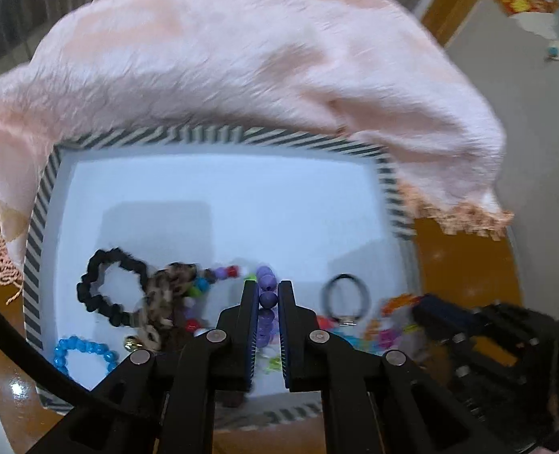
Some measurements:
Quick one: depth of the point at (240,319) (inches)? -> 3.4 in
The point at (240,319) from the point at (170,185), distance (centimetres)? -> 15.4 cm
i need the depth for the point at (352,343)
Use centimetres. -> 19.0 cm
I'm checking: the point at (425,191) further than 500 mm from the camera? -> no
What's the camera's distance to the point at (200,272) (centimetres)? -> 18.3 cm
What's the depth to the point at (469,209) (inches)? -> 11.8 in
